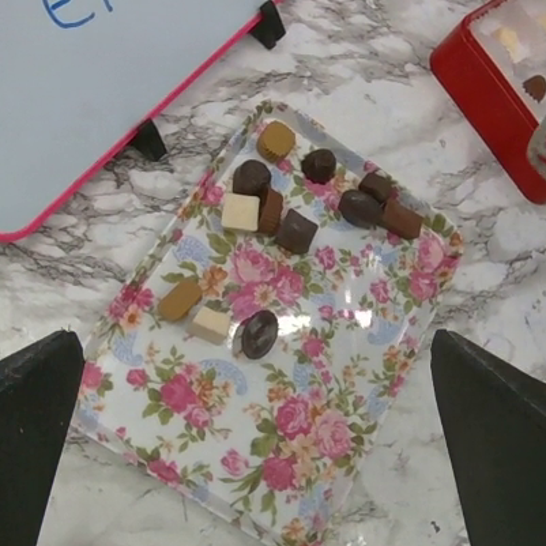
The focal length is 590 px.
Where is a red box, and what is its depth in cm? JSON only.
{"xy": [471, 78], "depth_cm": 52.9}
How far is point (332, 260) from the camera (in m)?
0.475
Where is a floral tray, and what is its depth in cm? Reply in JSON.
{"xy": [247, 430], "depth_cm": 42.3}
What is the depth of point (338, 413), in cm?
44.7
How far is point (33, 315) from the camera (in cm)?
40.0
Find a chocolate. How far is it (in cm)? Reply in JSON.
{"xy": [319, 165], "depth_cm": 47.6}
